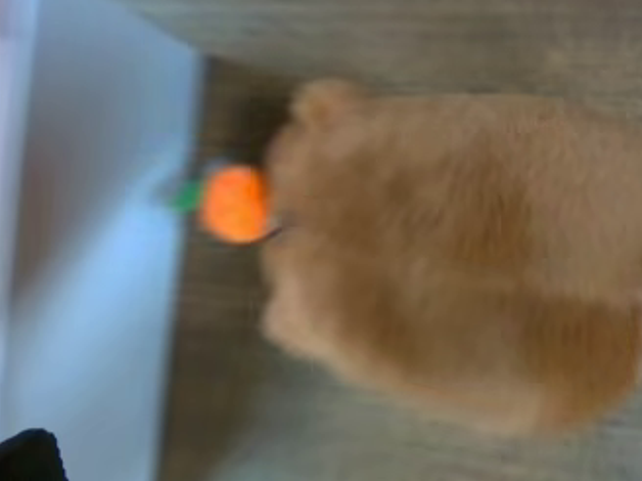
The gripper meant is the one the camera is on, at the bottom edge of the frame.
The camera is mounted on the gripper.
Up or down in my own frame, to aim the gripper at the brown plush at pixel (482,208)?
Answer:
Shift up.
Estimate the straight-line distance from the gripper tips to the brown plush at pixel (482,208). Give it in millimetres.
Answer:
58 millimetres, roughly.
